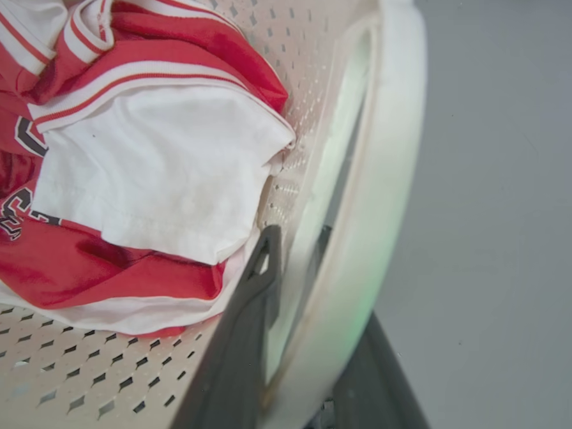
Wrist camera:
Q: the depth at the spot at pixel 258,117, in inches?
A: 8.1
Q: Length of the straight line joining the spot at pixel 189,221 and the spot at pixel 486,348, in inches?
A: 12.0
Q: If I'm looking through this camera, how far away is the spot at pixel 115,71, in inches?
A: 7.7
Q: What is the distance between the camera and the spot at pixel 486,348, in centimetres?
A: 30.1
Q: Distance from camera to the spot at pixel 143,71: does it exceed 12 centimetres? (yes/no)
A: Yes
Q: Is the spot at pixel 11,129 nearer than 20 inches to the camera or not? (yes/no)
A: Yes
